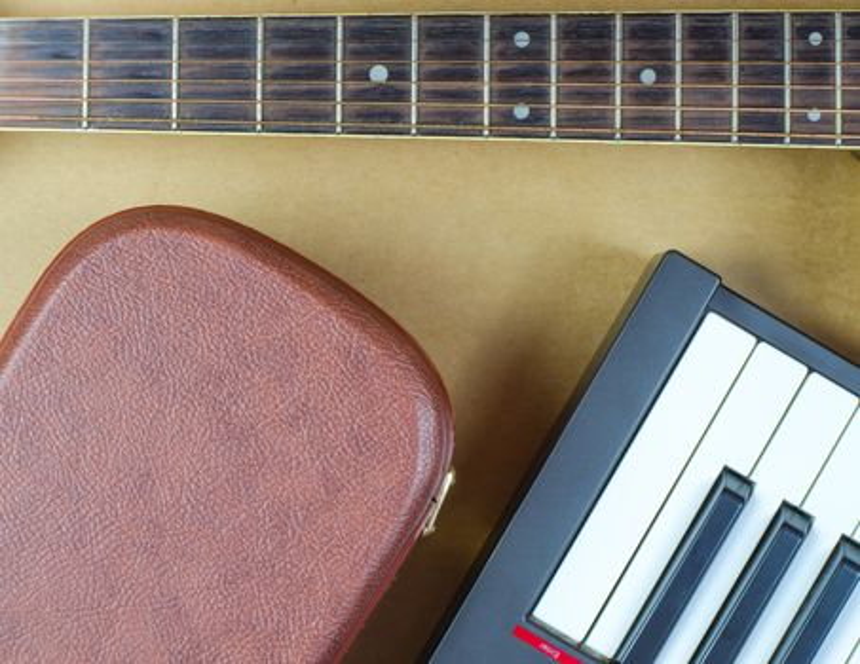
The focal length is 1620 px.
How far is the keyboard white key @ [644, 477] from where the picture was taken (centimetres)?
Answer:
59.0
How far is the fret wire @ [838, 78] from where the picture was taken (centimetres)?
Answer:
64.9
How far is pixel [371, 342] from where the picture was taken (centimetres)?
Answer:
60.1
How far is pixel [147, 249] from where the picture was taken (centimetres)?
Answer:
61.4
How far is pixel [278, 355] from where the picture was taken (centimetres)?
Answer:
60.4
How far is pixel [608, 21] from where the picture was taken (centimetres)?
Answer:
65.6
How much distance lies between the fret wire @ [838, 78] and the keyboard white key @ [644, 477], point to point (centimetres)?
Answer:
18.6
Pixel [371, 342] is how far from pixel [608, 21] (centimetres)?
Answer:
17.0
